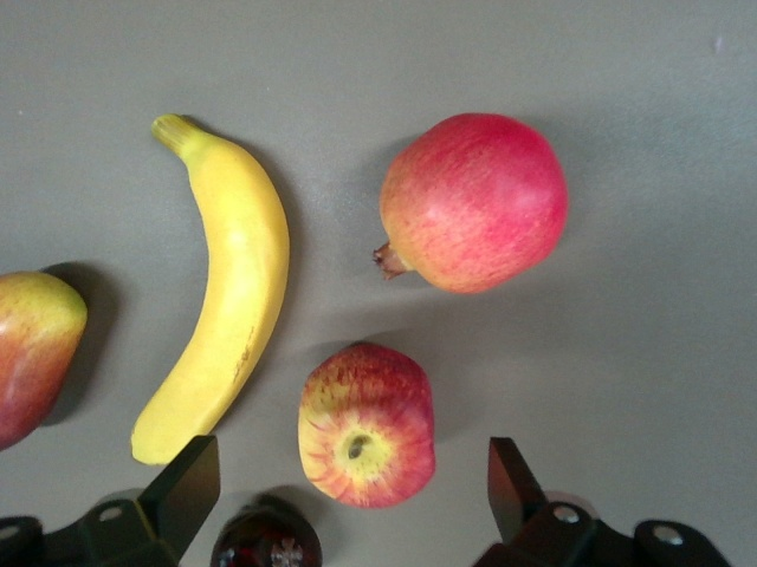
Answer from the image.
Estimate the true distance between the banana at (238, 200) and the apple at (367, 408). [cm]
11.2 centimeters
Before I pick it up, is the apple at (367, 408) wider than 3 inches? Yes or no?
no
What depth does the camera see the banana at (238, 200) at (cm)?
21.3 centimeters
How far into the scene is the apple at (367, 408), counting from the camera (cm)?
19.8 centimeters
